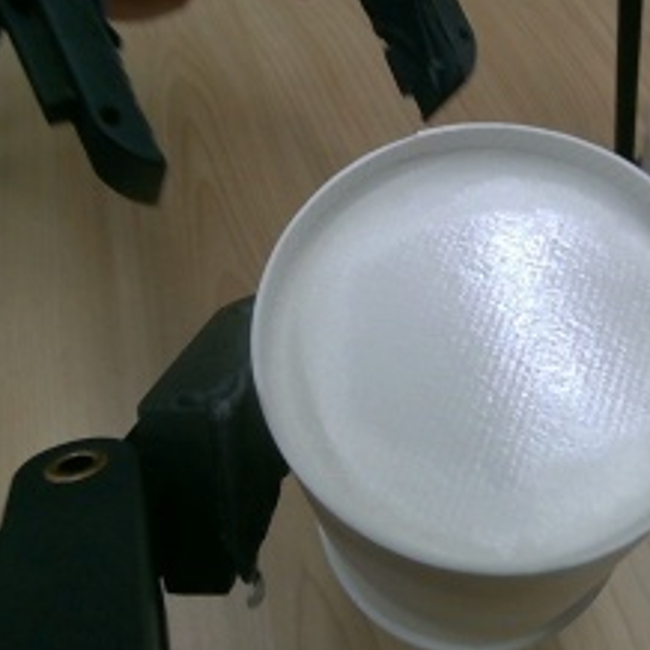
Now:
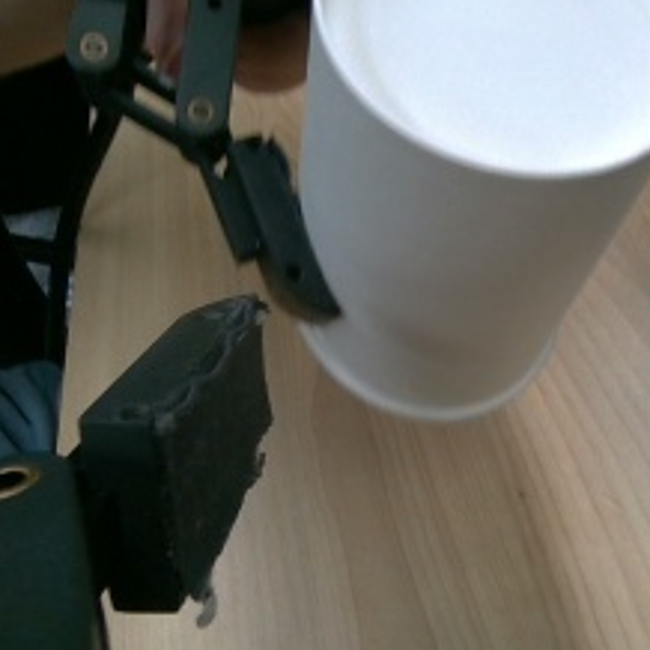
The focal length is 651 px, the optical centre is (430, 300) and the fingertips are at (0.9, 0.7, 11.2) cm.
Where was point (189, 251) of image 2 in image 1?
[80, 182]
